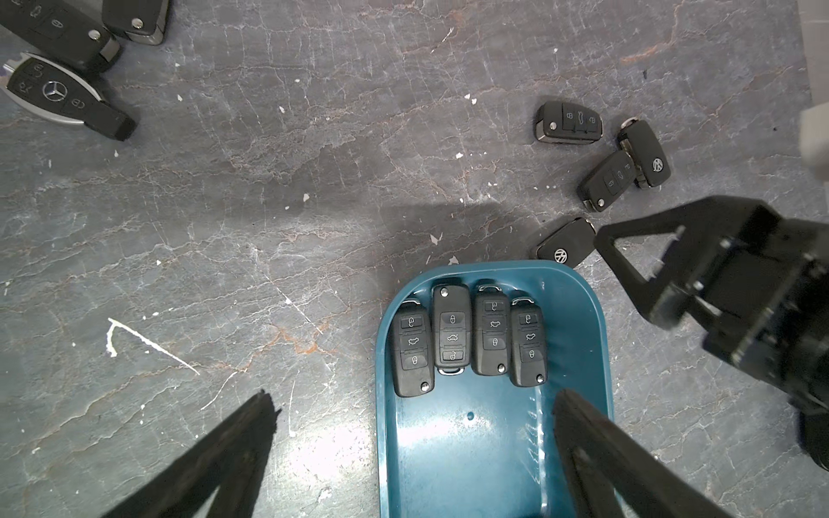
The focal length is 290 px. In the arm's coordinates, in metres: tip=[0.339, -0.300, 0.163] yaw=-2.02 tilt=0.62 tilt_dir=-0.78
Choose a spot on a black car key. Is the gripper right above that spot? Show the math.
Black car key: at (412, 362)
Spot straight below the gripper: (383, 351)
Gap right in the image ≈ 0.027 m
Gap up in the image ≈ -0.017 m
Image right, in the arm's axes = (cos(yaw), sin(yaw)) = (cos(-2.02), sin(-2.02)) = (-0.434, -0.901)
Image up, in the arm's axes = (-sin(yaw), cos(yaw)) = (0.901, -0.434)
Move = gap right × image right + gap up × image up = 0.027 × (-0.434, -0.901) + (-0.017) × (0.901, -0.434) = (-0.027, -0.017) m
New position = tip + move = (0.339, -0.300) + (-0.027, -0.017) = (0.312, -0.317) m
Length of the move = √((-0.027)² + (-0.017)²) = 0.032 m
Lined up (within 0.02 m)? 0.032 ≥ 0.02, so no
